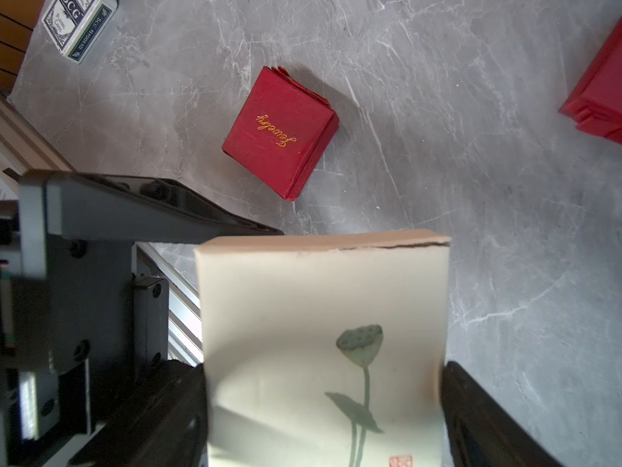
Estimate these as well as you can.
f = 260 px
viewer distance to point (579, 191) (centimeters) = 19.9
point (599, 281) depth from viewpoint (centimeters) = 19.7
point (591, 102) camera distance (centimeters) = 16.7
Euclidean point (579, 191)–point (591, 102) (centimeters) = 6.6
